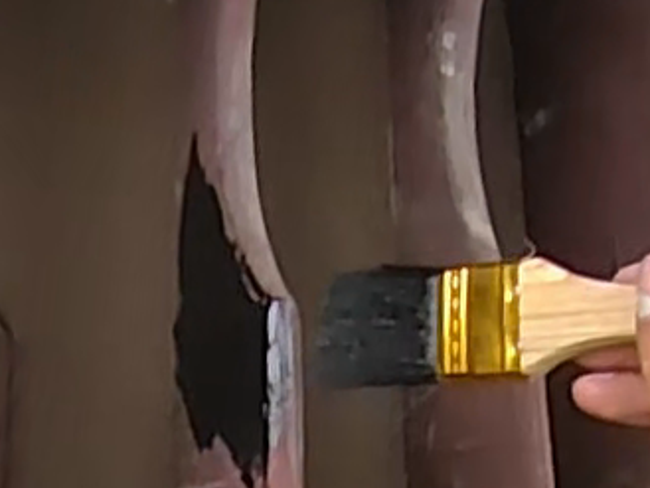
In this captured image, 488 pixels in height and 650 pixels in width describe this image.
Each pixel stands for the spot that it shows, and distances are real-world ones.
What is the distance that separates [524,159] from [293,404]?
27.0 cm

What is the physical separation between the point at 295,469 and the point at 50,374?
0.444 feet

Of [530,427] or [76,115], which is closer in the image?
[530,427]

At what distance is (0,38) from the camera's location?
0.497 m

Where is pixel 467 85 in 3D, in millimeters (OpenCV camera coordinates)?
(57, -63, 509)

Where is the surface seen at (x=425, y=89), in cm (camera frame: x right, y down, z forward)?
(4.1, -6.3, 51.9)

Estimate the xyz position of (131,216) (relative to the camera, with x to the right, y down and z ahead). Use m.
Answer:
(-0.075, -0.011, 0.505)

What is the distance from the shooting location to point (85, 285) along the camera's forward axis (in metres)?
0.499

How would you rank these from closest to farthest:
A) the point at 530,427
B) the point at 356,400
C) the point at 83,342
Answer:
the point at 530,427 < the point at 83,342 < the point at 356,400

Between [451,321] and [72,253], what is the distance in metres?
0.200

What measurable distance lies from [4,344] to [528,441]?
0.196 meters

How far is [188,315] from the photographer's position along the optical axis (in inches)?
18.47

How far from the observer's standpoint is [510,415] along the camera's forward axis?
0.456 m

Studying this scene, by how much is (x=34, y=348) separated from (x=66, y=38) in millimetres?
121

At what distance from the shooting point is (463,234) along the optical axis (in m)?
0.491

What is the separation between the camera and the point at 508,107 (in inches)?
24.87

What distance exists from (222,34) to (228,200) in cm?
6.2

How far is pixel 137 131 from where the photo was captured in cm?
50.6

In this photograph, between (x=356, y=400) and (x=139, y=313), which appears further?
(x=356, y=400)

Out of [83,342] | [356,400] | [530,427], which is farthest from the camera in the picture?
[356,400]

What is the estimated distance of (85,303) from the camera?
50.0 centimetres

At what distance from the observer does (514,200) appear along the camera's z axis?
631 millimetres

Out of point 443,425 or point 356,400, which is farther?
point 356,400
